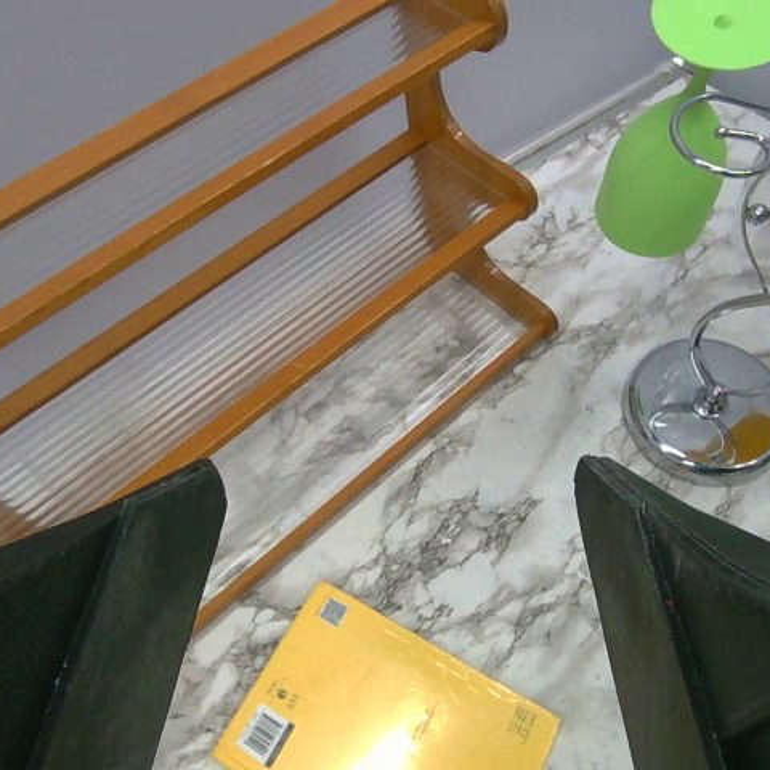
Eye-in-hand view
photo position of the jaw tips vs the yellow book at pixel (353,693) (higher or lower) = higher
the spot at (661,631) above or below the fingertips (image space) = below
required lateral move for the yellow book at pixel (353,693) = left
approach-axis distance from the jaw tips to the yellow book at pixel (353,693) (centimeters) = 4.9
